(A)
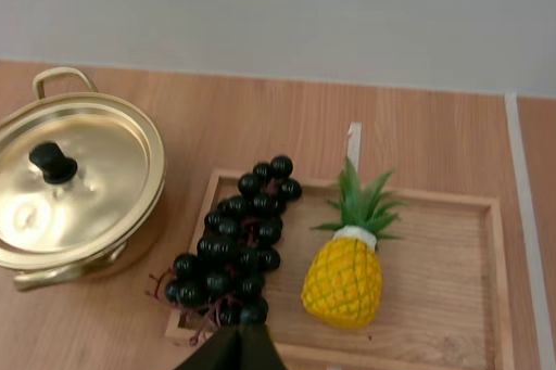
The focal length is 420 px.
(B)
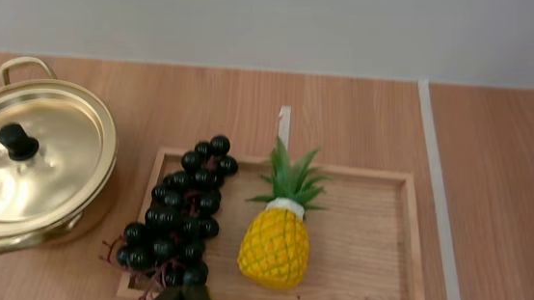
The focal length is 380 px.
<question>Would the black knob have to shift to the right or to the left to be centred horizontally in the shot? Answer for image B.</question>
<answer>right</answer>
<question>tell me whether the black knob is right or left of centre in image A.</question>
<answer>left</answer>
